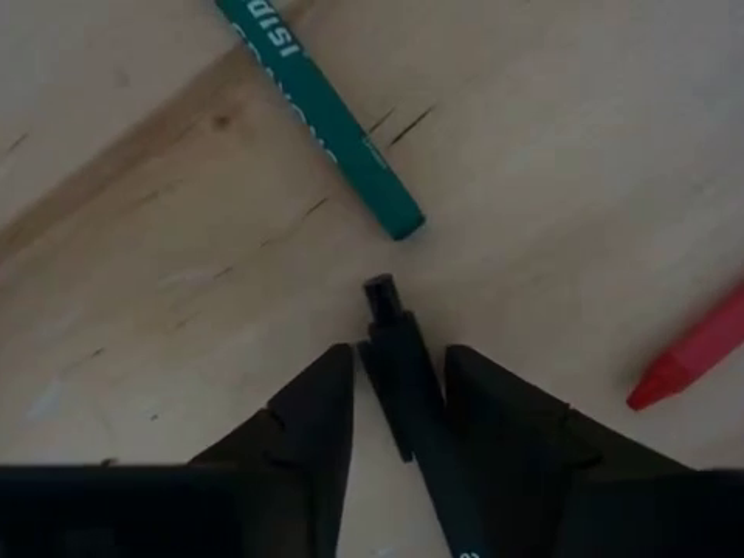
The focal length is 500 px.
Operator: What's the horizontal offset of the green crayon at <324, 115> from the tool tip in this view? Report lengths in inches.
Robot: Something like 0.7 inches to the left.
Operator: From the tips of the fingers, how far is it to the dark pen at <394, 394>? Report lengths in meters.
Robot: About 0.006 meters from the dark pen at <394, 394>.
